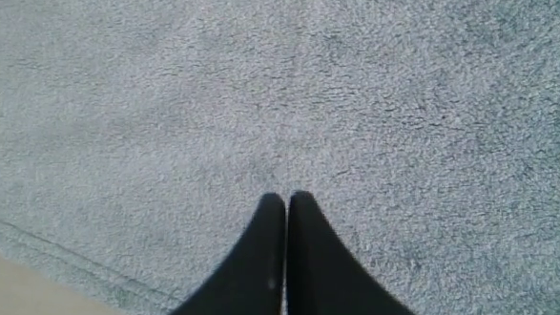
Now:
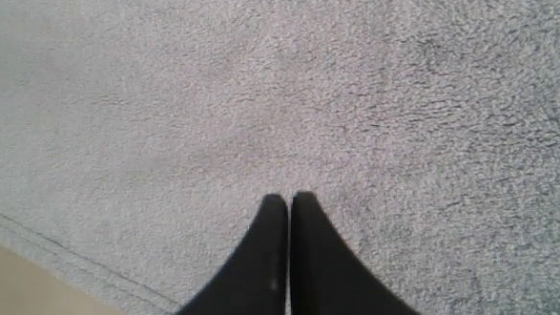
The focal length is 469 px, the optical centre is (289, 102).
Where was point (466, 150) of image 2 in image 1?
[355, 129]
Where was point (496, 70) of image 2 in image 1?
[383, 65]
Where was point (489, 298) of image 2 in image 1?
[365, 248]
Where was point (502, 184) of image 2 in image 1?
[380, 158]
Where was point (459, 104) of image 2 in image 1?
[352, 91]
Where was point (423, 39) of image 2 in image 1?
[328, 35]
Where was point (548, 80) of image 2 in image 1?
[420, 77]
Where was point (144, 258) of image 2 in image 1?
[58, 218]
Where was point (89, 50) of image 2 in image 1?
[7, 12]
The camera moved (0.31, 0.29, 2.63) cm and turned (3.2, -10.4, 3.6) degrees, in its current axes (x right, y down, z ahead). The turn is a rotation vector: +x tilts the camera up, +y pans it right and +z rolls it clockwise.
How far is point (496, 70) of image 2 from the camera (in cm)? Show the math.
In image 1: (383, 65)
Lens distortion: small
With the camera's turn undone = (383, 65) rotated by (-3.2, 10.4, -3.6) degrees = (474, 81)
Shift in x = 474 - 496 = -22 px
Pixels from centre = 474 - 289 = 185 px
Depth = (focal length × move right - pixels from centre × move ahead) / shift = (469 × 0.31 - 185 × 2.63) / (-22) = (145.39 - 486.55) / (-22) = -341.16 / (-22) = 15.5 cm
